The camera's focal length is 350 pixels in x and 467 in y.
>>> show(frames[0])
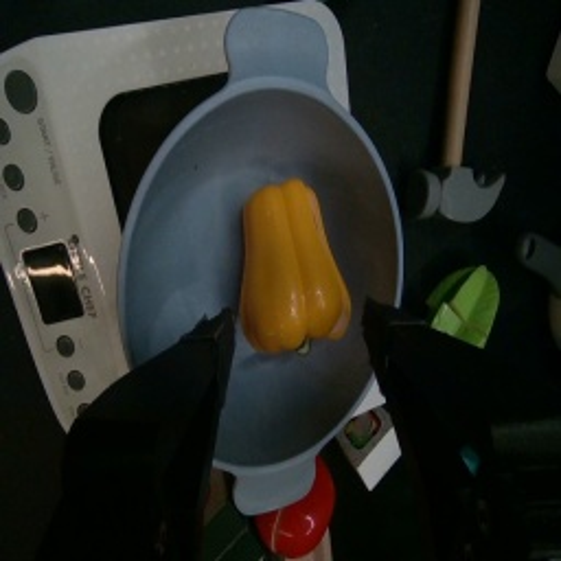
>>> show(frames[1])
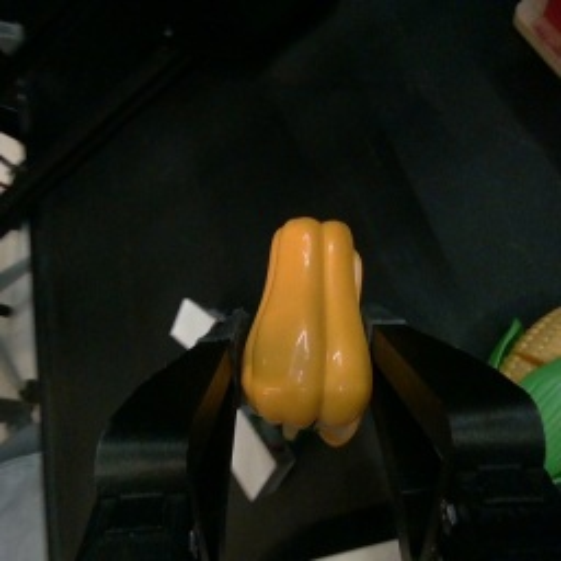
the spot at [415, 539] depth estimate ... 98 millimetres
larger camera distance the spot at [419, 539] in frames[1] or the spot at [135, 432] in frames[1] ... the spot at [419, 539] in frames[1]
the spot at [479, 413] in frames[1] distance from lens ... 72 millimetres
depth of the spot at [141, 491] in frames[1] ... 70 millimetres
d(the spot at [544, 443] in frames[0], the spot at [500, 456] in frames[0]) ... 10 millimetres
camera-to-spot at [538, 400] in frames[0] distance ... 74 millimetres
